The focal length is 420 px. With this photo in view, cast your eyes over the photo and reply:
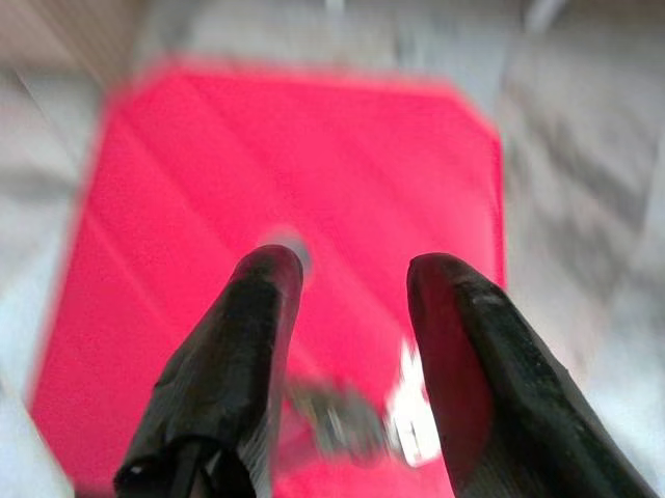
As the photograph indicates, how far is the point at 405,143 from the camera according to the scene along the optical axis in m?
0.26

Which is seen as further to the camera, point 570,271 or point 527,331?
point 570,271

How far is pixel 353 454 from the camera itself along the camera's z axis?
0.20m

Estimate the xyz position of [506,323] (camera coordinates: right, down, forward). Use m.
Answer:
(0.027, 0.012, 0.065)

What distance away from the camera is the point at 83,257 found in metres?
0.24

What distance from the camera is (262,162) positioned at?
261 millimetres

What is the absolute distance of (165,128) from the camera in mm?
269

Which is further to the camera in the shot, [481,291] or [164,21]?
[164,21]

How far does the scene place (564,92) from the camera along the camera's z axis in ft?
2.71

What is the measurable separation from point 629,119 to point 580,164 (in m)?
0.16

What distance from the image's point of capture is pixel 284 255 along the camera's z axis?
8.7 centimetres

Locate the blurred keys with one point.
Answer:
[339,423]

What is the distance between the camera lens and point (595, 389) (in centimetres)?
65.6

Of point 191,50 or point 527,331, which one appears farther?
point 191,50

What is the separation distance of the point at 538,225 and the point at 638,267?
0.595 ft

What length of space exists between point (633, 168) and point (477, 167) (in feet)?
2.33

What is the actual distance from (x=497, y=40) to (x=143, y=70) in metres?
0.71

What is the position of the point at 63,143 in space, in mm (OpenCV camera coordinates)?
(-488, -183, 770)
